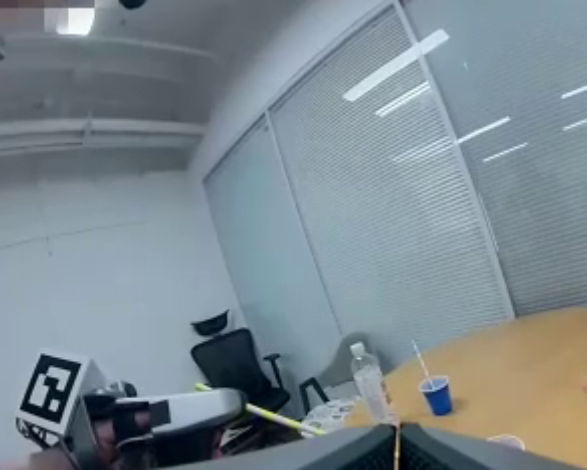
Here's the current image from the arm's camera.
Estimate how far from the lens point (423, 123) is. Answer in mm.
Roughly 1311 millimeters from the viewpoint.
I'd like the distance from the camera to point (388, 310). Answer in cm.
157 centimeters or so.
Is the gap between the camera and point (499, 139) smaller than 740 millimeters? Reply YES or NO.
NO
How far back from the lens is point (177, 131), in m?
2.80 meters.
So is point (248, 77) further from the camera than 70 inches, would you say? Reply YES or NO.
YES
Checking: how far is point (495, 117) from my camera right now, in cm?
Somewhere near 105 centimeters.
